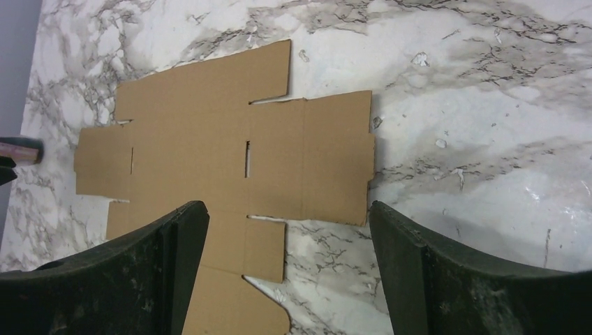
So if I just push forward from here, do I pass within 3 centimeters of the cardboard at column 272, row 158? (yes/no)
no

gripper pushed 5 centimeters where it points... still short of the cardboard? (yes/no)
yes

